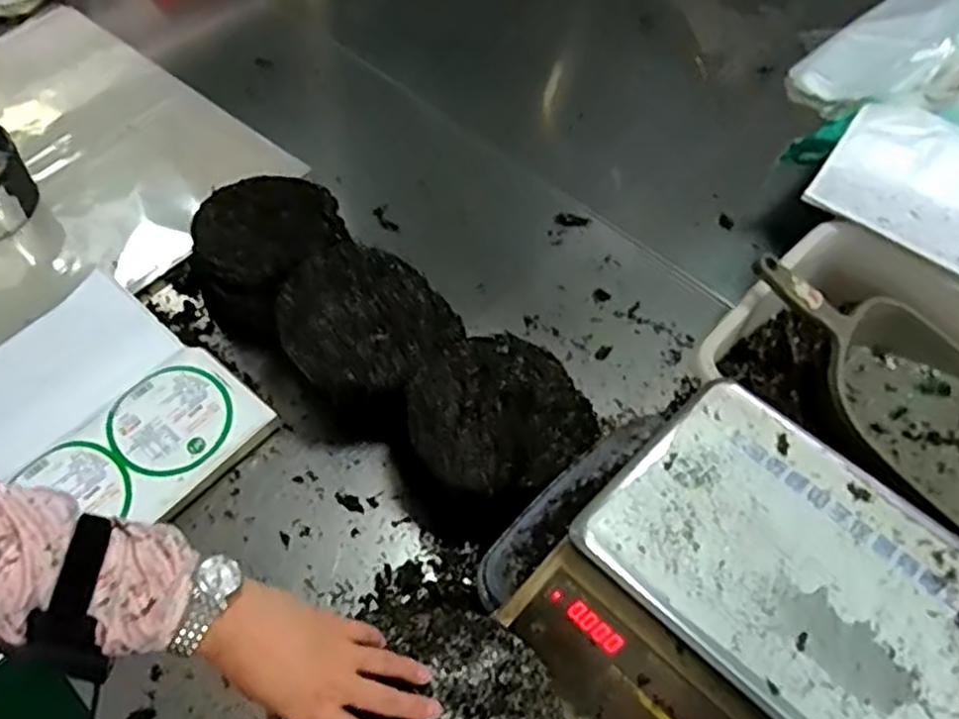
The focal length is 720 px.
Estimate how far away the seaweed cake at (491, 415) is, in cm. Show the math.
Edge pixels: (405, 420), (598, 421)
Real size ≈ 23.3 cm
Size in pixels = sqrt((598 - 405)^2 + (421 - 420)^2) = 193 px
Distance = focal length * real size / size in pixels = 720 * 23.3 / 193 = 86.9 cm
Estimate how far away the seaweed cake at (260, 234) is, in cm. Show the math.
Edge pixels: (191, 236), (350, 236)
Real size ≈ 22.2 cm
Size in pixels = 350 - 191 = 159 px
Distance = focal length * real size / size in pixels = 720 * 22.2 / 159 = 100.5 cm
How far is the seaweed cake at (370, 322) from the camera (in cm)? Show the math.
Edge pixels: (301, 263), (404, 387)
Real size ≈ 20.9 cm
Size in pixels = sqrt((404 - 301)^2 + (387 - 263)^2) = 161 px
Distance = focal length * real size / size in pixels = 720 * 20.9 / 161 = 93.5 cm
